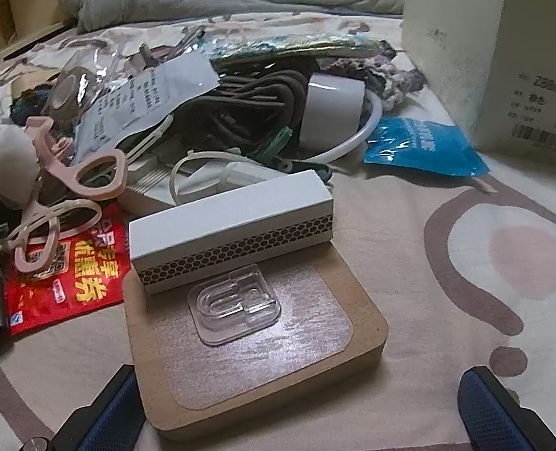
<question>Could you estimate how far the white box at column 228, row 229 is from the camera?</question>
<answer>4.1 inches</answer>
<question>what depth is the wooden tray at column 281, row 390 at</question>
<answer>3.3 inches</answer>
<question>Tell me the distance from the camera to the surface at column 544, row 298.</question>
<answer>4.1 inches</answer>
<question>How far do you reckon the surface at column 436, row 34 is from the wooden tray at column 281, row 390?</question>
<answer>10.4 inches</answer>
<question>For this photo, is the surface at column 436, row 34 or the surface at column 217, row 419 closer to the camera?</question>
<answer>The surface at column 217, row 419</answer>
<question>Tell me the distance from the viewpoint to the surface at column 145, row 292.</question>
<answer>4.2 inches</answer>
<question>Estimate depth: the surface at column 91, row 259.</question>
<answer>5.0 inches</answer>
